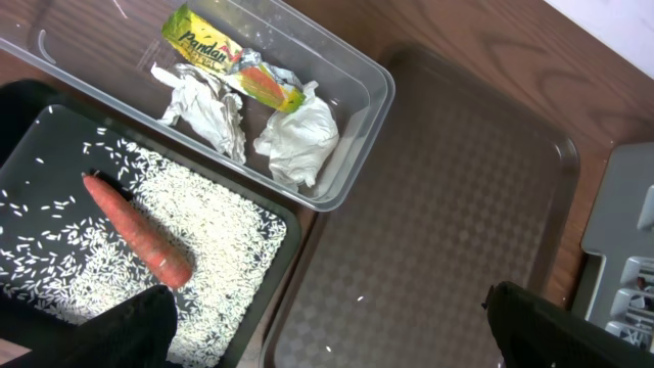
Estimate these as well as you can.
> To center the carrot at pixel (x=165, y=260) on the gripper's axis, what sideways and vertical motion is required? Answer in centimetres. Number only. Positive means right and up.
-14.5, -11.7
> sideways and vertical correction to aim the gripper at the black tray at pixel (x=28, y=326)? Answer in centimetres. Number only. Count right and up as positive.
-25.3, -15.7
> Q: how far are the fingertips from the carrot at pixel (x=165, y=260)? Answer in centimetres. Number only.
24.7
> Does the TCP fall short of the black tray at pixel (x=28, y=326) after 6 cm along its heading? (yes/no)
yes
